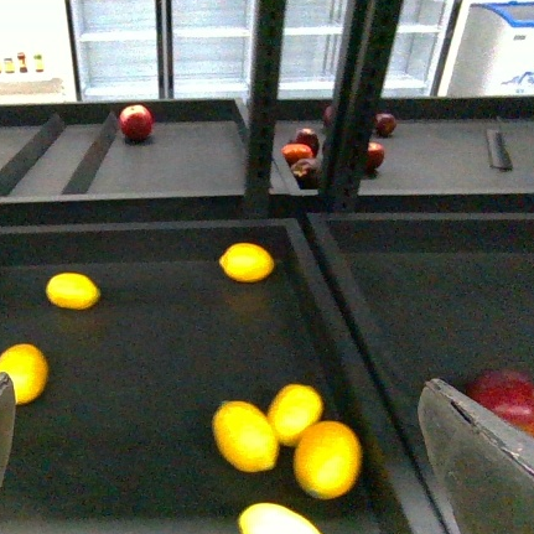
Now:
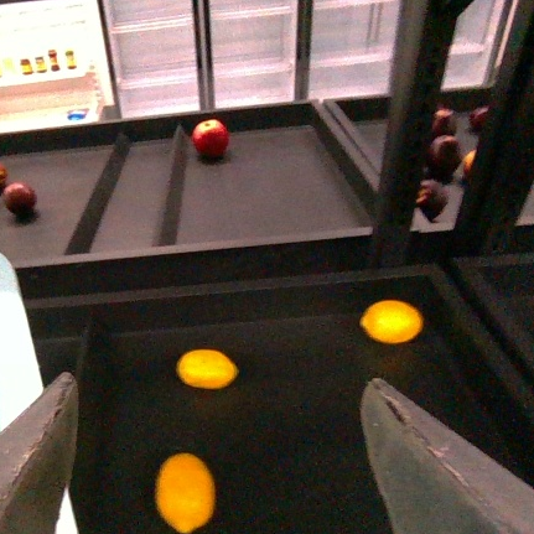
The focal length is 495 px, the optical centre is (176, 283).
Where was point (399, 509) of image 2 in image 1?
on the gripper
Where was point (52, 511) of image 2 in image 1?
on the gripper
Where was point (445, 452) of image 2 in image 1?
on the gripper
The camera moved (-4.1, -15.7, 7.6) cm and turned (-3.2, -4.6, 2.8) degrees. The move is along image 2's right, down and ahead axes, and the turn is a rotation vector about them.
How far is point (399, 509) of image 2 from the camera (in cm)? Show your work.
Match in image 1: it moves with the camera, so can't triangulate
Estimated depth ≈ 8.6 cm
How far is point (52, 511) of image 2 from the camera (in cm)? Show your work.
Match in image 1: it moves with the camera, so can't triangulate
Estimated depth ≈ 8.4 cm
